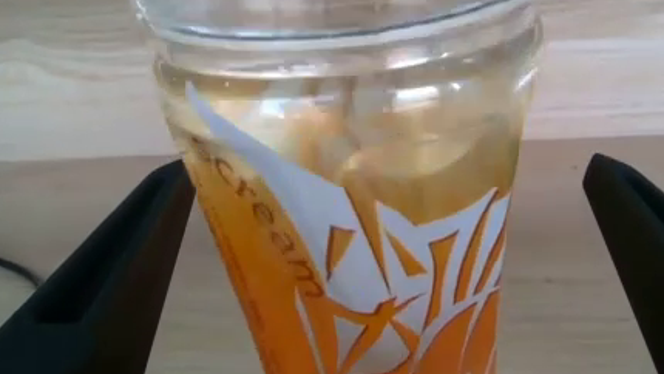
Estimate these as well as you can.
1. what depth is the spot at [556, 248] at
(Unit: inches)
About 11.0 inches.
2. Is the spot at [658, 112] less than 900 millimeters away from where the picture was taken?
Yes.
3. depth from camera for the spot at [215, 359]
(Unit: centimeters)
About 24.1 centimeters.
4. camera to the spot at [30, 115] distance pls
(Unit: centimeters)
About 46.4 centimeters.
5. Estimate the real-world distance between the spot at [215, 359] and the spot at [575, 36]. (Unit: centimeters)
About 32.2 centimeters.
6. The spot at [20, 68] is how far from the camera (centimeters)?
About 43.9 centimeters.
